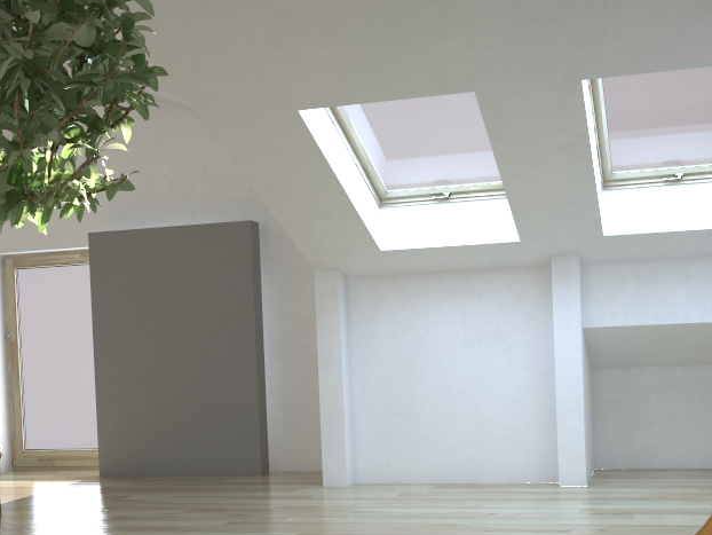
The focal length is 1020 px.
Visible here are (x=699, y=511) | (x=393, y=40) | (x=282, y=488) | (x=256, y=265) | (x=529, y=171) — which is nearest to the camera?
(x=393, y=40)

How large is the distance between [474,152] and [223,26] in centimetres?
226

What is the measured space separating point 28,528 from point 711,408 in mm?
5270

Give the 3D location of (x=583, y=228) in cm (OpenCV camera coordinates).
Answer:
(159, -27, 714)

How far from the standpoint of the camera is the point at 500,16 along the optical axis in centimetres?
521

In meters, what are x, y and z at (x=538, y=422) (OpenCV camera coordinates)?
(1.39, 1.17, 7.64)

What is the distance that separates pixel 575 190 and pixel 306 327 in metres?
3.25

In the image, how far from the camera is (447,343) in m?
7.89

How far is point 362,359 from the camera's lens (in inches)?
318

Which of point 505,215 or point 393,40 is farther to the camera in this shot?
point 505,215

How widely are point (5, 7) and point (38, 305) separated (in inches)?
348

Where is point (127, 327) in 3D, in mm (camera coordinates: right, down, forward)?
(-2077, 546, 9294)

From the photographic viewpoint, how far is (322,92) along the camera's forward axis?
5.91 m

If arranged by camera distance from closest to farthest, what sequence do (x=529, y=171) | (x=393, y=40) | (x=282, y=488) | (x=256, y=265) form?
(x=393, y=40) → (x=529, y=171) → (x=282, y=488) → (x=256, y=265)

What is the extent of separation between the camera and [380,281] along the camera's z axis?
8075mm

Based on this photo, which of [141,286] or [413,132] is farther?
[141,286]

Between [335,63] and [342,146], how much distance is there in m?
1.29

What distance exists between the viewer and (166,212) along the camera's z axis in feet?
31.5

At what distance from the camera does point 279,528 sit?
20.0 ft

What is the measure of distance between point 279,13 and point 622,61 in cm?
180

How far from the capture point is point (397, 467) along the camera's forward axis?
7931 millimetres

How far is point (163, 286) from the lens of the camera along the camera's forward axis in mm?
9212

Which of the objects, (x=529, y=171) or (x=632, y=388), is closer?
(x=529, y=171)
